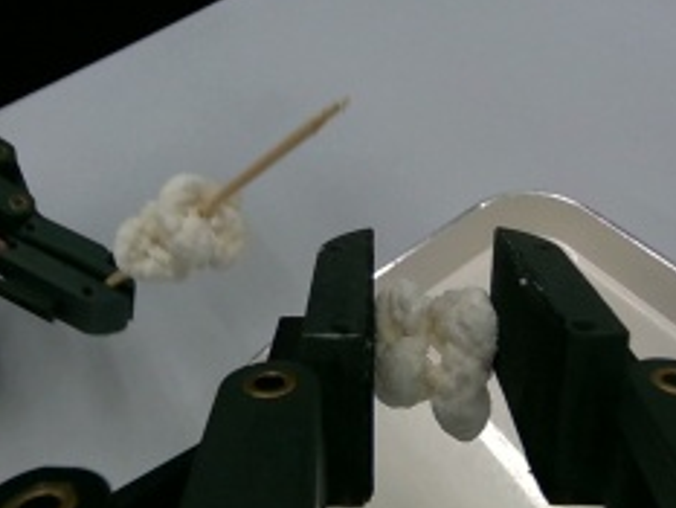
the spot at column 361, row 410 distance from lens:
0.076 m.
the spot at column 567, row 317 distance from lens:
0.072 m.
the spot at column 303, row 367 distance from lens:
0.072 m.
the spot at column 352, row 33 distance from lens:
0.399 m.
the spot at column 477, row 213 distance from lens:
0.241 m.
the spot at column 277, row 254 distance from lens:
0.284 m.
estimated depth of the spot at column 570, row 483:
0.075 m.
